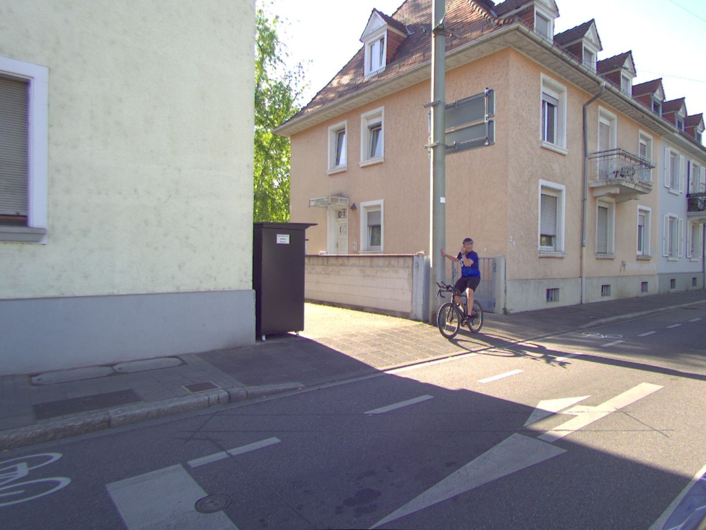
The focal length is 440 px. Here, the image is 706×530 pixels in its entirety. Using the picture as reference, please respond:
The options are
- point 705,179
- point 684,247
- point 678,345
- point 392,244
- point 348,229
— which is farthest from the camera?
point 705,179

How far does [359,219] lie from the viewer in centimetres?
1704

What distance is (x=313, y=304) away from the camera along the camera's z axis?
41.6 feet

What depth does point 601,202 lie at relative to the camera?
15901 mm

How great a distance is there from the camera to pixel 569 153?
1415 centimetres

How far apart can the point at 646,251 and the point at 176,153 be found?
67.1 ft

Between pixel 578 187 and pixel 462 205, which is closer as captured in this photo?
pixel 462 205

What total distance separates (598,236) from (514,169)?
587cm

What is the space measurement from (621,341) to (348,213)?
36.7 ft

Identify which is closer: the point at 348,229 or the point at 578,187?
the point at 578,187

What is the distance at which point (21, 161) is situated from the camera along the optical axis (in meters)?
5.46

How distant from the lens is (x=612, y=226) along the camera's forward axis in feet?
55.1

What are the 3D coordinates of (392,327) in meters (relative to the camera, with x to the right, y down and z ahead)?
(0.79, 1.22, 8.81)

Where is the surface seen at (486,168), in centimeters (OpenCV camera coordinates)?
(384, -267, 1256)

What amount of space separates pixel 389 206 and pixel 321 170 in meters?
4.74

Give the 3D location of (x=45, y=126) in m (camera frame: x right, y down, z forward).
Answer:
(-3.79, -1.64, 5.47)

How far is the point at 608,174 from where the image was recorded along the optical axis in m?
16.6

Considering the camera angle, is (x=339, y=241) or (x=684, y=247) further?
(x=684, y=247)

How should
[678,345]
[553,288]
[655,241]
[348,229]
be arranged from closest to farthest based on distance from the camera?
1. [678,345]
2. [553,288]
3. [348,229]
4. [655,241]

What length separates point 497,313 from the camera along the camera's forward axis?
38.1 feet

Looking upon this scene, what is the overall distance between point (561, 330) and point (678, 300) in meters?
10.0

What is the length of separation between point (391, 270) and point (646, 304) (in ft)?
32.1

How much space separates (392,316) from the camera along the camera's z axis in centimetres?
1029
